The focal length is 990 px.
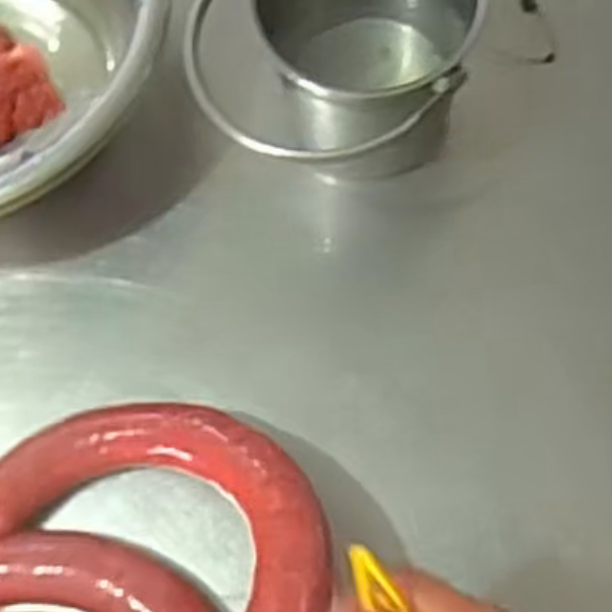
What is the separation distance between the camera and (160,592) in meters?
0.551

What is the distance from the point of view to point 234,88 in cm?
73.1

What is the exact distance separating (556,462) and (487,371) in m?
0.068

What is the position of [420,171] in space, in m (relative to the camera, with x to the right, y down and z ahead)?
(0.076, -0.090, 0.652)

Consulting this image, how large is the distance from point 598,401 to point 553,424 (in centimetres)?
3.2

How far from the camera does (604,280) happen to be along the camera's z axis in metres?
0.626

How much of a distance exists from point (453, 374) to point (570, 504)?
0.104m

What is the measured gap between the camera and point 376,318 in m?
0.653

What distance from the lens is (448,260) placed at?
2.109 ft

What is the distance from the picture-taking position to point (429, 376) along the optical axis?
2.093 ft

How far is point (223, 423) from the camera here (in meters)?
0.568

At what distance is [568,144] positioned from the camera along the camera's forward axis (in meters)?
0.637

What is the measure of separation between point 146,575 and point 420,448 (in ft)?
0.602

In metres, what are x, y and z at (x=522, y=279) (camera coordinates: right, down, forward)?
(0.138, -0.018, 0.632)

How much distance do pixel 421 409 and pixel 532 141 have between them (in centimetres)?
18.7

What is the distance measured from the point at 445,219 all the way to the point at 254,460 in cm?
20.9

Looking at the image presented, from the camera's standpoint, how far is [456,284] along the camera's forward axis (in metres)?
0.641

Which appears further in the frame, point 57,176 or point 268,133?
point 268,133

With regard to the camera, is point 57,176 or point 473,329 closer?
point 57,176

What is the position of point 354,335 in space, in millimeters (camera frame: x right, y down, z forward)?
(32, 18, 654)
